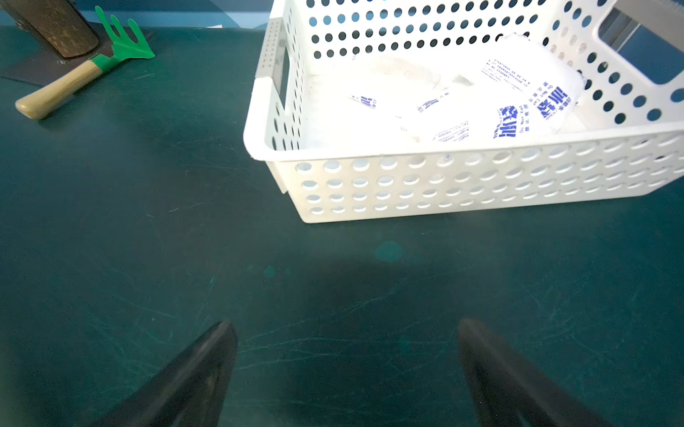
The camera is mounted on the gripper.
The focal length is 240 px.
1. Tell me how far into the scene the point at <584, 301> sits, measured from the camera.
It's roughly 15.5 centimeters from the lens.
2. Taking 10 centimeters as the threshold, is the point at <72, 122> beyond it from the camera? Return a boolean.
True
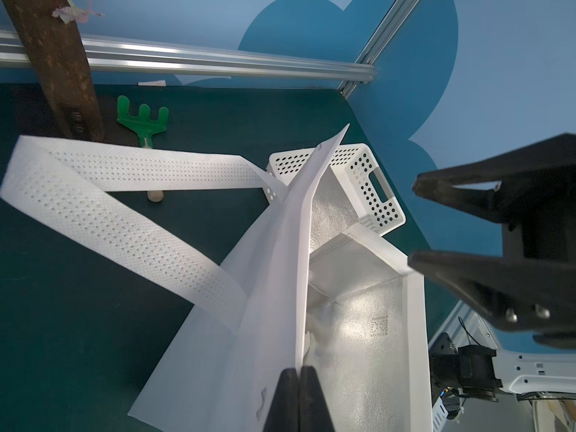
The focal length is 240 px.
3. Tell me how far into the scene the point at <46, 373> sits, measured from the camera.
It's roughly 27.5 centimeters from the lens.
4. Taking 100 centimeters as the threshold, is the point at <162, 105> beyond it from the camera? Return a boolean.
False
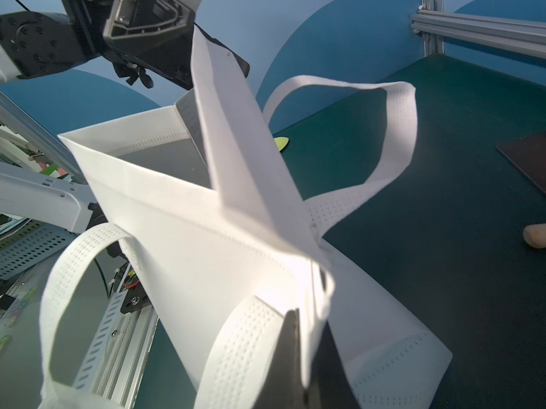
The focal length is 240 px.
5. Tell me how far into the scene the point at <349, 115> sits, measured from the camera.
It's roughly 57.2 centimeters from the lens.
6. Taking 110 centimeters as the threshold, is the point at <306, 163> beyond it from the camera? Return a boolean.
False
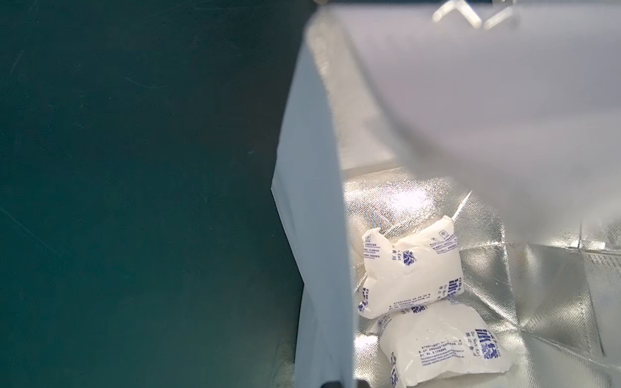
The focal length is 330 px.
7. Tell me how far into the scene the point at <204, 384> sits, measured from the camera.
It's roughly 30.4 centimeters from the lens.
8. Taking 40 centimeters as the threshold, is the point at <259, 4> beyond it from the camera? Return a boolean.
False
